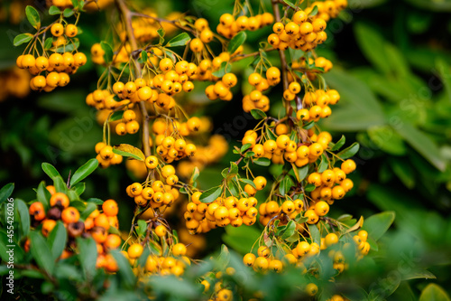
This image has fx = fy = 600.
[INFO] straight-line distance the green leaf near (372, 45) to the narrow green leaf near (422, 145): 11.8 cm
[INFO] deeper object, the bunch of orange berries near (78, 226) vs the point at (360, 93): The point at (360, 93)
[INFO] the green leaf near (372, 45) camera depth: 50.6 cm
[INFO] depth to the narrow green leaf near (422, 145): 42.6 cm
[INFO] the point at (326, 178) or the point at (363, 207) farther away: The point at (363, 207)
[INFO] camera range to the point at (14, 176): 51.0 cm
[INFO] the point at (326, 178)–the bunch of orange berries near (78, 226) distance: 14.0 cm
